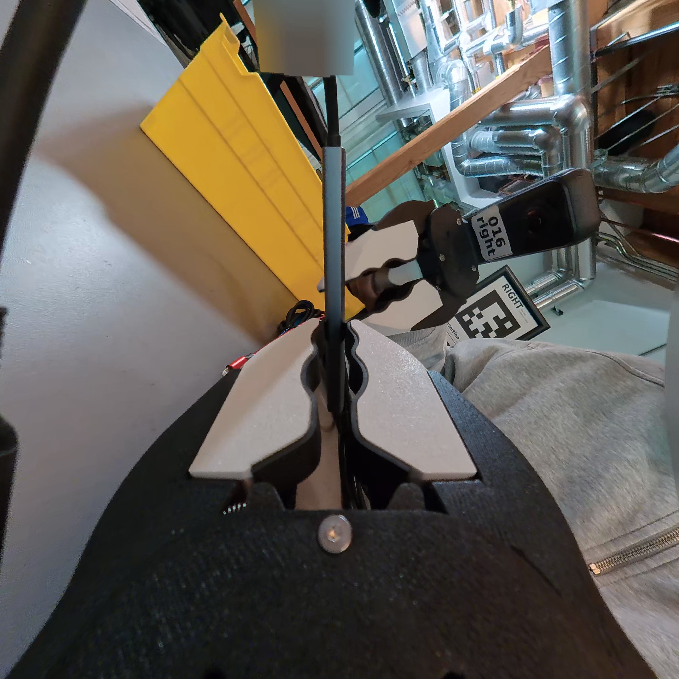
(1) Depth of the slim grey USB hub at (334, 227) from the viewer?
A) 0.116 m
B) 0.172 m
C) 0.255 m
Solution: A
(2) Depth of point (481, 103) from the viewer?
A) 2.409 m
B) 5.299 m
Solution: A
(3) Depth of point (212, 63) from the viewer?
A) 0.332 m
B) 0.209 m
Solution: B
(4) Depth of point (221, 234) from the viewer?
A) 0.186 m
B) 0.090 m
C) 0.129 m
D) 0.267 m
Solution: D
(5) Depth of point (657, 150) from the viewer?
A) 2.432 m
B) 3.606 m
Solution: A
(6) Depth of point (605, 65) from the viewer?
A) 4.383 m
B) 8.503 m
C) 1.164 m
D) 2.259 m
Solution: D
